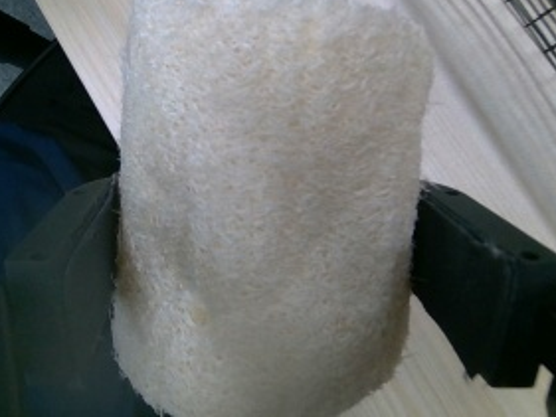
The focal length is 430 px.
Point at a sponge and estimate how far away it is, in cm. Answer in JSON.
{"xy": [268, 200], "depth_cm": 7.0}
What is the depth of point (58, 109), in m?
0.46
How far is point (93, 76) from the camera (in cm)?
27.7
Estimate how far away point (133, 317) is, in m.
0.09
